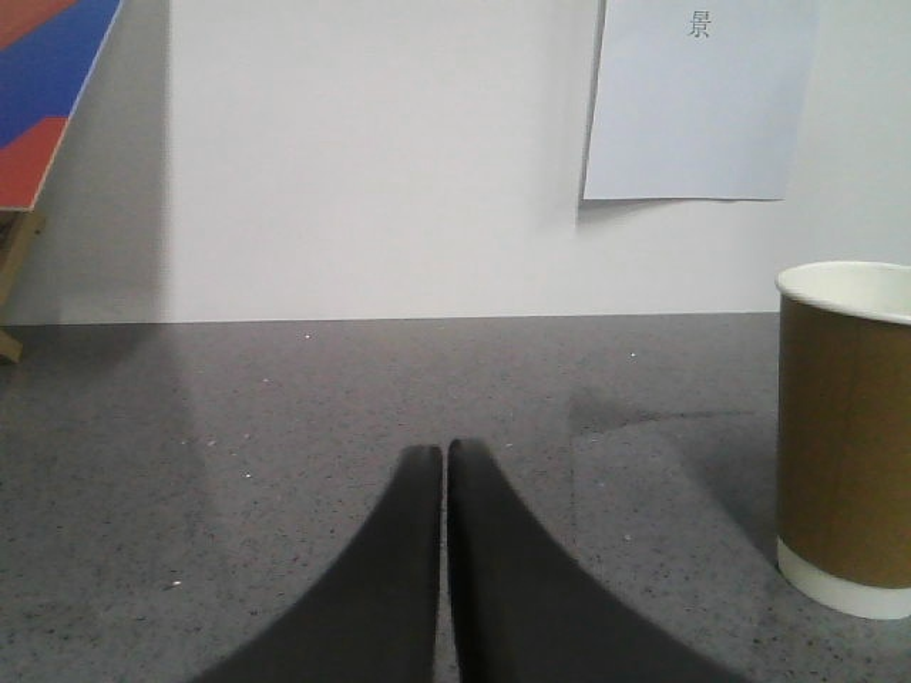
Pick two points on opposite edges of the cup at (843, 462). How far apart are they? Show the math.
Real size ~ 15.1 cm
Opposite edges: (843, 261), (843, 612)
Size in pixels = 612 - 261 = 351 px
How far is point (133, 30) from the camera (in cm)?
61.0
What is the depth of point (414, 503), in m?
0.094
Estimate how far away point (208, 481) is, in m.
0.396
